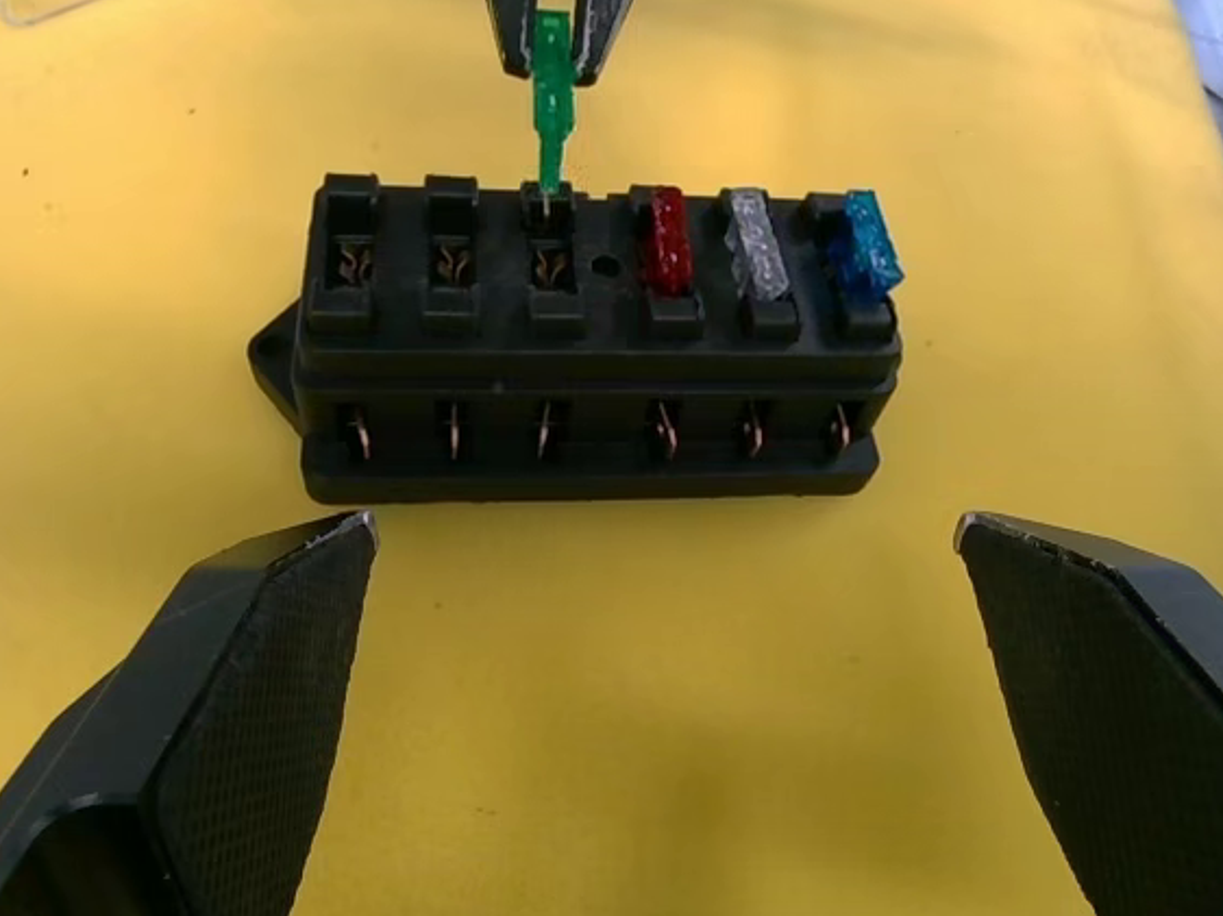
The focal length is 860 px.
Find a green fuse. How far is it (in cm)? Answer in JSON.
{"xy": [553, 112], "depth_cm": 12.5}
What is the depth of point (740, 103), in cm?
20.8
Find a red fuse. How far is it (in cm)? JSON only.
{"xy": [666, 238], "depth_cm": 13.1}
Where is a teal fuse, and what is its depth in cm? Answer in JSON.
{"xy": [865, 242], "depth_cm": 13.4}
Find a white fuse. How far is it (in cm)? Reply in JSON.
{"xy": [756, 242], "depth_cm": 13.4}
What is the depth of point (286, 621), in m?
0.07
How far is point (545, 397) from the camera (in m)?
0.13
